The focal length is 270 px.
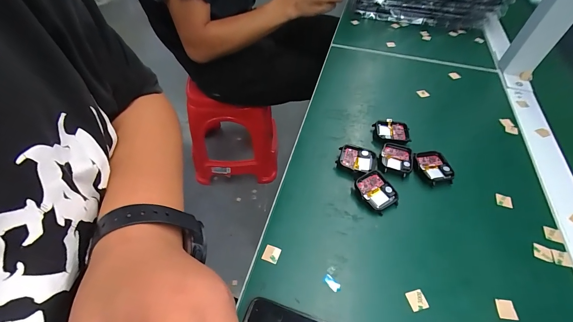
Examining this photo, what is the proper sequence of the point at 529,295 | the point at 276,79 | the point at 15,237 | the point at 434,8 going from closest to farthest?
the point at 15,237 → the point at 529,295 → the point at 434,8 → the point at 276,79

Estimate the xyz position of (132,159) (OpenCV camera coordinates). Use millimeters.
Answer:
(-137, -1, 240)

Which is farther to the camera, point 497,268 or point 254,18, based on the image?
point 254,18

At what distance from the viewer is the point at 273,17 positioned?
597mm

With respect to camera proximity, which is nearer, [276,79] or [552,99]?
[552,99]

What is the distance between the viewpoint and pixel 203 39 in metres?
0.627

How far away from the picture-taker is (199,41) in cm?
63.2

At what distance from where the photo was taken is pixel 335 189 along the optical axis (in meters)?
0.315

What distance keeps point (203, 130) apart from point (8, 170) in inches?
32.28

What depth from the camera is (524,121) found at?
393 millimetres

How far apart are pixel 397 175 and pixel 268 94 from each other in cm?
49.1

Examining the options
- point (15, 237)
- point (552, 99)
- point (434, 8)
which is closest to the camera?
point (15, 237)

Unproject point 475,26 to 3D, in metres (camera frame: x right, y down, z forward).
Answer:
(0.400, -0.284, 0.573)

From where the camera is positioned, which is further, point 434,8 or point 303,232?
point 434,8

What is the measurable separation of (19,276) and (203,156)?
89.1cm

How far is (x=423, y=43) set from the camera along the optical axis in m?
0.559

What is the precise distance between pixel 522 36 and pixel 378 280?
1.529 feet

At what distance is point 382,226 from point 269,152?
868mm

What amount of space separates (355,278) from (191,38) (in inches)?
24.07

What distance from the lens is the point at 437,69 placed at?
47.2cm

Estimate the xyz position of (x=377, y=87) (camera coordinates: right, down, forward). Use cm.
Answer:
(15.0, -12.1, 44.4)

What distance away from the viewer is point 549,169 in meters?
0.342

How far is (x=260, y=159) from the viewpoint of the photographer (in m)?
1.116
